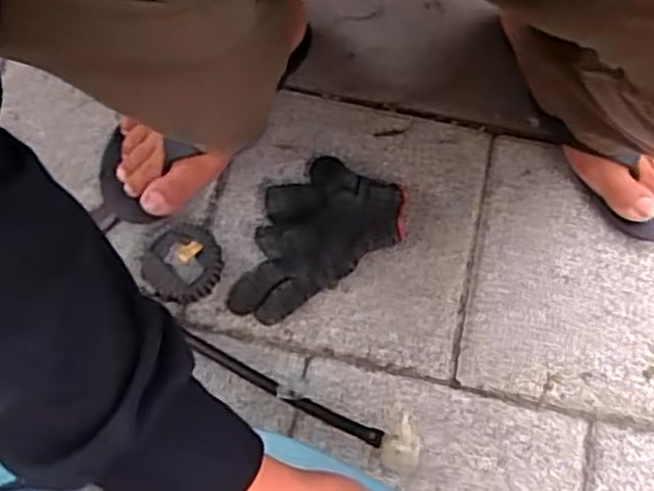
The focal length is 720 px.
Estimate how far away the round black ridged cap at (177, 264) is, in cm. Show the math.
Opposite edges: (140, 263), (224, 263)
Actual size ≈ 7.5 cm
Size in pixels = 224 - 140 = 84 px
Depth = focal length * actual size / size in pixels = 720 * 7.5 / 84 = 64.3 cm
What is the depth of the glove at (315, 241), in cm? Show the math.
Opposite edges: (225, 303), (402, 189)
Actual size ≈ 19.1 cm
Size in pixels = sqrt((402 - 225)^2 + (303 - 189)^2) = 211 px
Depth = focal length * actual size / size in pixels = 720 * 19.1 / 211 = 65.2 cm
